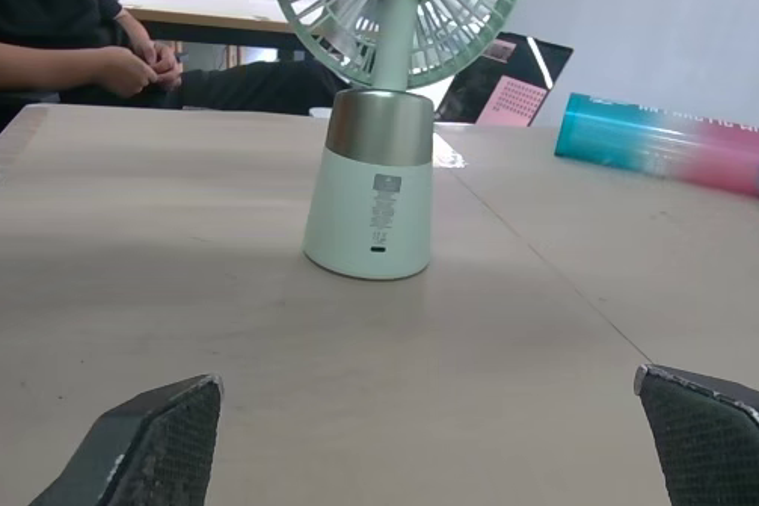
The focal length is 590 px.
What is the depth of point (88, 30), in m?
1.045
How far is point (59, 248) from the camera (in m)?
0.334
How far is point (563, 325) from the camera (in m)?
0.320
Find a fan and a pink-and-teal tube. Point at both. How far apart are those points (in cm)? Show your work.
Fan: pixel (397, 32), depth ≈ 29.2 cm
Pink-and-teal tube: pixel (705, 151), depth ≈ 57.9 cm
Offset in the image plane ≈ 31.5 cm
Depth offset = 57.9 - 29.2 = 28.7 cm
Total distance = sqrt(offset in the image plane^2 + depth offset^2) = sqrt(31.5^2 + 28.7^2) = 42.6 cm
